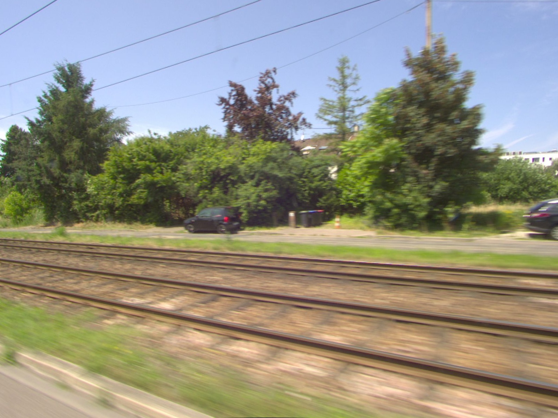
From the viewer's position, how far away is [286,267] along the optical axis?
846 cm

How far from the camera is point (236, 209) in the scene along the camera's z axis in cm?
2073

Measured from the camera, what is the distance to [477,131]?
54.8 ft

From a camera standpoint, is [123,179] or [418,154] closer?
[418,154]

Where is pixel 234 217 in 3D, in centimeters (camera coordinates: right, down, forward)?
(-255, 47, 1952)

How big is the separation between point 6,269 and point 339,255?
355 inches

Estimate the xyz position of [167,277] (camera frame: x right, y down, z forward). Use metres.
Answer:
(-2.22, 1.32, 6.68)

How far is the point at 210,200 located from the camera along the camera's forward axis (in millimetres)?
23391

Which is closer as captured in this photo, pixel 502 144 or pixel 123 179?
pixel 502 144

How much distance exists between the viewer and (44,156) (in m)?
31.8

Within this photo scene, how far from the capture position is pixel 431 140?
48.7 ft

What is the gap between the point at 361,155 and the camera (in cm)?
1769

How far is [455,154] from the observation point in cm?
1538

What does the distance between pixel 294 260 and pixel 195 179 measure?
16.3 m

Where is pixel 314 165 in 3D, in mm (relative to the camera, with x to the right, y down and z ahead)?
(2533, -3005, 24642)

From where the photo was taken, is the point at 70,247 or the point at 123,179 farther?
the point at 123,179

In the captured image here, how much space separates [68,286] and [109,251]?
13.8 feet

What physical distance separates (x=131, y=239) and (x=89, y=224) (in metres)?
17.4

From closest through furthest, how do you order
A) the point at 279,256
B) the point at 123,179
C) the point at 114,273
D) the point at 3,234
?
the point at 114,273
the point at 279,256
the point at 3,234
the point at 123,179

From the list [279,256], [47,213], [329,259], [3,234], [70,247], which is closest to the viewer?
[329,259]

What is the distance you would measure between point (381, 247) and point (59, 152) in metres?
30.7

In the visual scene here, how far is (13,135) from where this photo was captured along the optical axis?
2633 inches

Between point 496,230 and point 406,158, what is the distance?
5.45 metres
